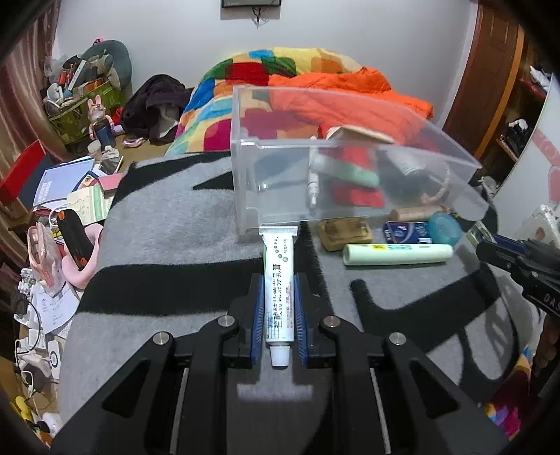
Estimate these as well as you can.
- From where this photo was taken, how far away is the white tube at (279,291)?
- approximately 11.1 cm
- Let me know the depth of the spot at (386,64).
- approximately 129.3 cm
- What distance separates the spot at (386,64) from the white tube at (279,291)?
- approximately 206.5 cm
- camera to the grey blanket at (168,245) distance pls
- approximately 14.4 cm
